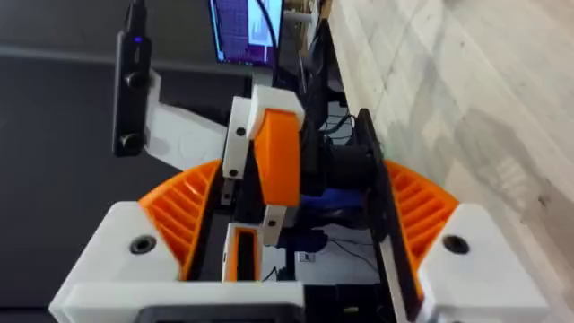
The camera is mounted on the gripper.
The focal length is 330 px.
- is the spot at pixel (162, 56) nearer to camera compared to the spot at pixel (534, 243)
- no
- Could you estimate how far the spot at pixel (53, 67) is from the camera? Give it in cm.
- 287 cm
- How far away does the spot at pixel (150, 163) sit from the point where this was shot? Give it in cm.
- 244 cm
